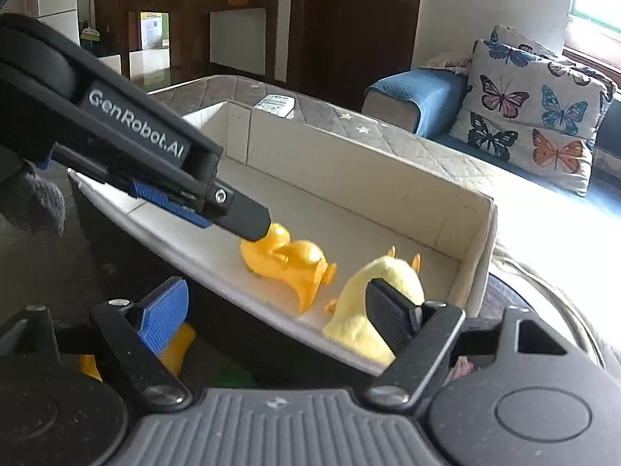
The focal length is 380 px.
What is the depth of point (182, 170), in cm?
11.7
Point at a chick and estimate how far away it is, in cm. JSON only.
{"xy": [352, 315], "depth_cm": 18.8}
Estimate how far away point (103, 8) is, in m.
3.862
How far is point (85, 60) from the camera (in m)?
0.085
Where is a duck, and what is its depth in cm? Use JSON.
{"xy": [292, 260], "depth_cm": 24.7}
